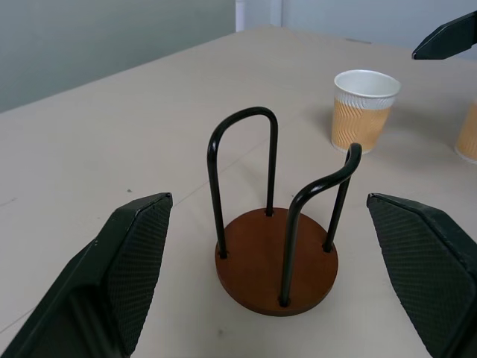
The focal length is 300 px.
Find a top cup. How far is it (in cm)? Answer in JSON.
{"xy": [361, 119], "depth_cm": 33.1}
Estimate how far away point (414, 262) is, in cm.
7.7
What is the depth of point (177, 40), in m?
0.84
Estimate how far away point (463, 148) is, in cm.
34.4
